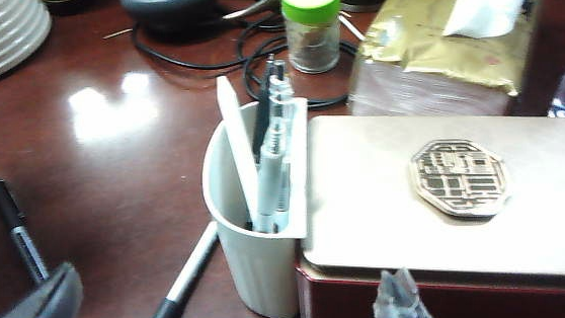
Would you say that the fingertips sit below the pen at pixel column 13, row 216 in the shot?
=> Yes
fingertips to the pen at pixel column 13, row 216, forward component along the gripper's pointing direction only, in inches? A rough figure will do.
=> 7 in
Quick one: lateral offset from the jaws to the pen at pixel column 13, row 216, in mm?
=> Left 175 mm
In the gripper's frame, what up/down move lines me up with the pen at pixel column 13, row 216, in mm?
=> Down 129 mm
